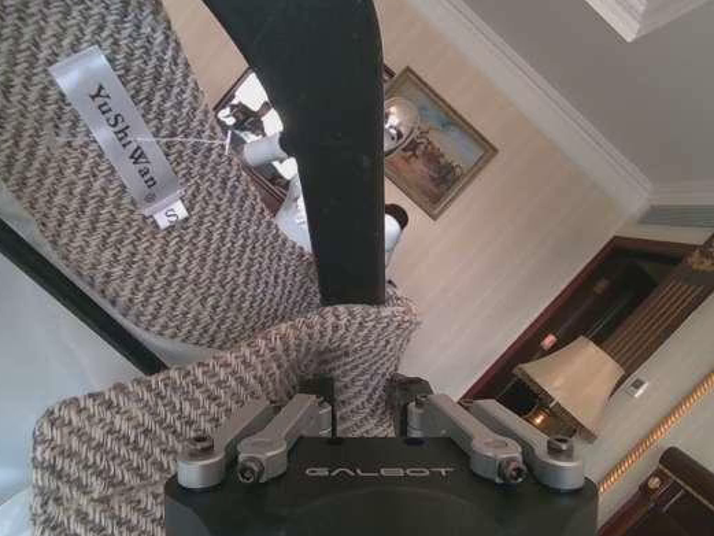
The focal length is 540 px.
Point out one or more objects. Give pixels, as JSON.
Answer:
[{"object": "knit", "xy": [244, 388]}, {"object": "clothes hanger", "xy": [315, 85]}]

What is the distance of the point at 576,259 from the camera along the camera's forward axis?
3670mm

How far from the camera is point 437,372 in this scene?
3.73 meters

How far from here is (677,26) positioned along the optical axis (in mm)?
2245

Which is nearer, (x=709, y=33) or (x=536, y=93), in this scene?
(x=709, y=33)

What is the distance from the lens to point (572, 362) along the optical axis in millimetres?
2335

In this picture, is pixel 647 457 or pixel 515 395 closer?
pixel 647 457

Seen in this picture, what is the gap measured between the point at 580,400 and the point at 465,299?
1.48 meters

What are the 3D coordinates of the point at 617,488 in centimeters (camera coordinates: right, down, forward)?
(99.7, 84.8, 208.2)

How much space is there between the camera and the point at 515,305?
3.70 m

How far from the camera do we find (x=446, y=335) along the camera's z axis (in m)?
3.71

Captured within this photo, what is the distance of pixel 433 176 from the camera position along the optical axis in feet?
11.69

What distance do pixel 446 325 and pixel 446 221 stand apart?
71.1 centimetres

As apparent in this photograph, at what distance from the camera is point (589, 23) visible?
8.668 ft

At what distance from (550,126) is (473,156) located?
0.54 metres

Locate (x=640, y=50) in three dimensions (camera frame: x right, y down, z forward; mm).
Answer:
(1327, -1021, 2541)

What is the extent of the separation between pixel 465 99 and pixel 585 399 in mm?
2079
